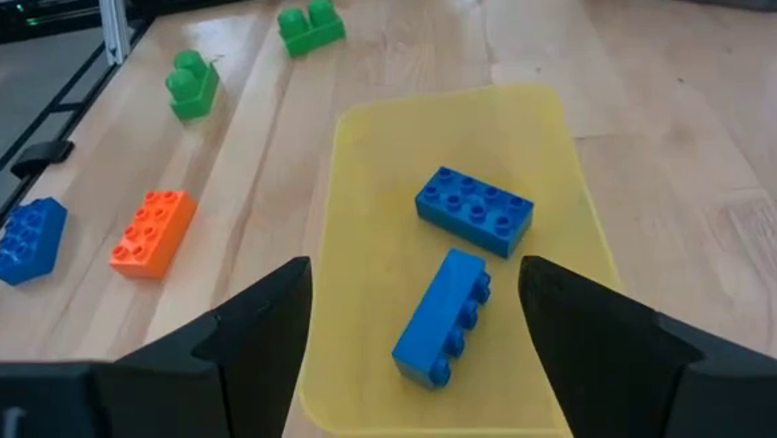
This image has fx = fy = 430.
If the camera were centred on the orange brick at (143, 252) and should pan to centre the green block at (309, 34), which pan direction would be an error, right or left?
left
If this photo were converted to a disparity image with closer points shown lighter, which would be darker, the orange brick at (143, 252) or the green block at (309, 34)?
the green block
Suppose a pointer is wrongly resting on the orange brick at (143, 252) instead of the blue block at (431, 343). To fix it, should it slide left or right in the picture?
right
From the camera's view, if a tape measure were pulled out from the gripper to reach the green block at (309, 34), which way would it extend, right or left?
left
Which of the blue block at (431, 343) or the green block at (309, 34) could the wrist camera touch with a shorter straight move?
the blue block
